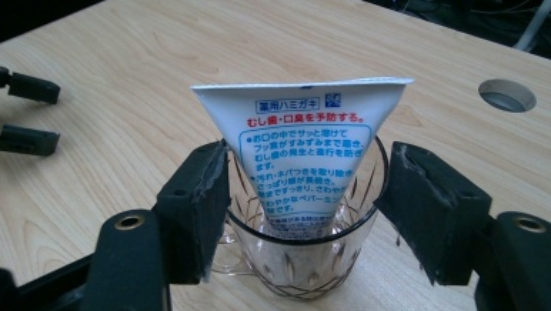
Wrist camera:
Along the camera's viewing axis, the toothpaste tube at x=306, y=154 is 3.4 in out.
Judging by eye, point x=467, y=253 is 2.9 in from the camera.
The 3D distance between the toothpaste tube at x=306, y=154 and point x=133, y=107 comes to 11.3 in.
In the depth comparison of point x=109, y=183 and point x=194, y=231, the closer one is point x=194, y=231.
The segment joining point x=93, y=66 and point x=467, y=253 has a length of 16.7 in.
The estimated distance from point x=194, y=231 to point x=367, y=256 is 6.5 in.
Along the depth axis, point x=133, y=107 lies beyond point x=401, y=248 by 4.5 in.
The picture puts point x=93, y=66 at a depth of 14.9 in.
